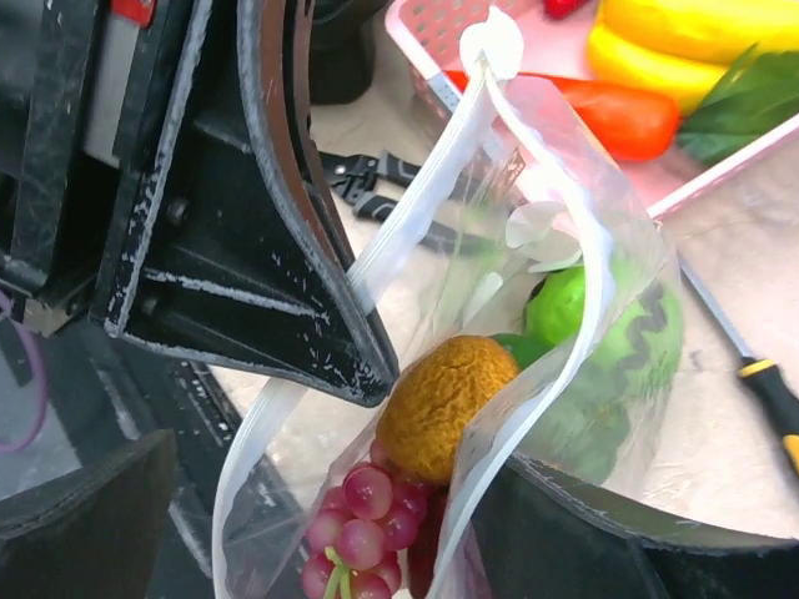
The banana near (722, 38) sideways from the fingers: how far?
Maybe 0.242 metres to the right.
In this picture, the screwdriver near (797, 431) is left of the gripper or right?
Right, no doubt.
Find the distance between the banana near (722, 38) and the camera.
About 0.317 metres.
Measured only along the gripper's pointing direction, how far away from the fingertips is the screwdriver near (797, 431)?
Close to 0.083 metres.
